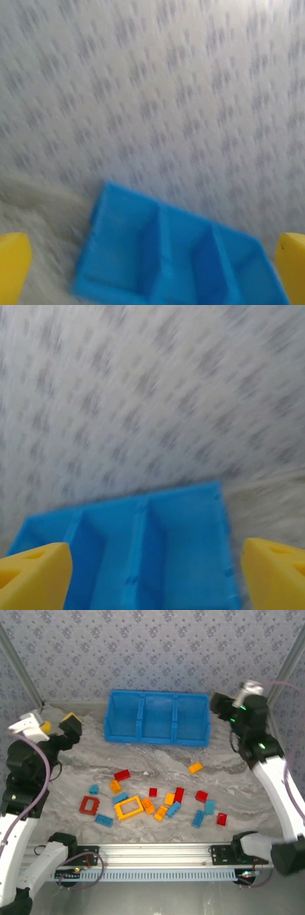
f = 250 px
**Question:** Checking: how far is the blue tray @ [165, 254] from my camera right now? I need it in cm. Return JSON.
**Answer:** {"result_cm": 49.1}

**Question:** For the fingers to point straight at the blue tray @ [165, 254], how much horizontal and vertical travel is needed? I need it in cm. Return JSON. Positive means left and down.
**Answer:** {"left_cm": -2.8, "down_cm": 32.1}

